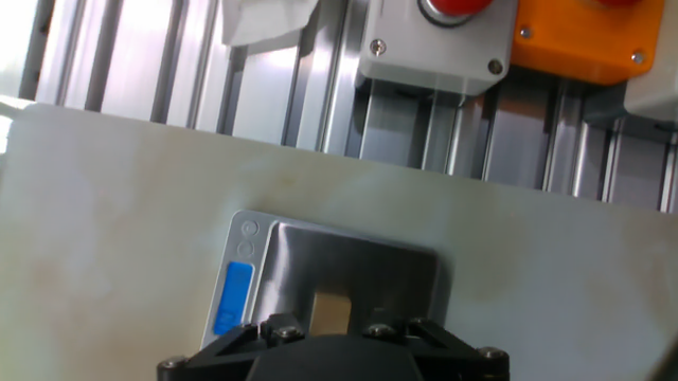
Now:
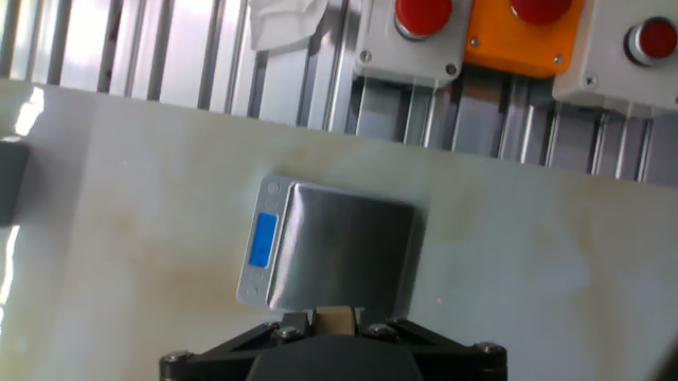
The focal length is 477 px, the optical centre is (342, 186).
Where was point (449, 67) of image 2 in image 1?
[493, 63]
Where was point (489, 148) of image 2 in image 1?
[533, 179]
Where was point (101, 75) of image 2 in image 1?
[25, 77]
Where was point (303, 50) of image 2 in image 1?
[292, 48]
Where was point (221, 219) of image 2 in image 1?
[178, 269]
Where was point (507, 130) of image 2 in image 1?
[556, 155]
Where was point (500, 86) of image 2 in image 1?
[546, 97]
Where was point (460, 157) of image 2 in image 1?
[496, 187]
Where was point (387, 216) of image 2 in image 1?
[401, 267]
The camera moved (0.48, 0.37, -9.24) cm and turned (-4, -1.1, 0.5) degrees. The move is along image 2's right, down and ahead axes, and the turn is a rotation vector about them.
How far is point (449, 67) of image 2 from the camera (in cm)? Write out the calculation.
In image 1: (493, 63)
Lens distortion: small
Corrected for the turn = (493, 63) rotated by (4, 1.1, -0.5) degrees = (505, 24)
Shift in x = 505 - 449 = 56 px
Pixels from centre = 505 - 342 = 163 px
Depth = (focal length * move right - pixels from centre * move ahead) / shift = (477 * 0.48 - 163 * (-9.24)) / 56 = (228.96 - (-1506.12)) / 56 = 1735.08 / 56 = 31.0 cm
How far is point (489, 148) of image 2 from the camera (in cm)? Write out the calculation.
In image 1: (533, 179)
Lens distortion: small
Corrected for the turn = (533, 179) rotated by (4, 1.1, -0.5) degrees = (544, 144)
Shift in x = 544 - 489 = 55 px
Pixels from centre = 544 - 342 = 202 px
Depth = (focal length * move right - pixels from centre * move ahead) / shift = (477 * 0.48 - 202 * (-9.24)) / 55 = (228.96 - (-1866.48)) / 55 = 2095.44 / 55 = 38.1 cm
